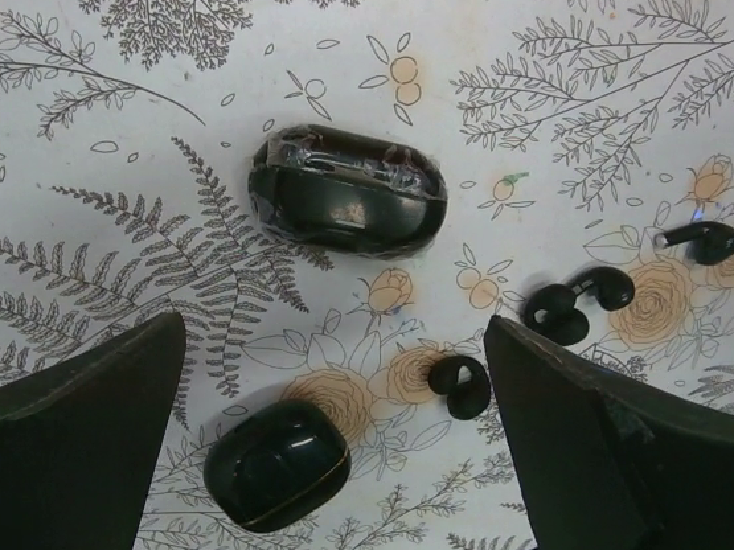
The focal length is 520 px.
Say how much deeper the spot at pixel (226, 284) sits than the spot at pixel (199, 37). I need it in millimeters. No need to be exact. -> 26 mm
I'm wondering how far the spot at pixel (590, 426) is from the spot at pixel (23, 220). I need it in millimeters. No need to be exact. -> 178 mm
From where this photo was taken, how far away is the spot at pixel (472, 0)? I need it in millimeters. No need to be exact. -> 177 mm
Find the depth of the spot at pixel (332, 492). I need it in millimeters. No need to be exact. -> 201 mm
i need the depth for the spot at pixel (590, 426)
I need it in millimeters. No need to be exact. -> 92 mm
whats closer to the camera the spot at pixel (642, 232) or the spot at pixel (23, 220) -> the spot at pixel (23, 220)
Tell me the distance between the spot at pixel (332, 492) and the spot at pixel (642, 232). I need it in millimeters. No need to be exact. -> 163 mm
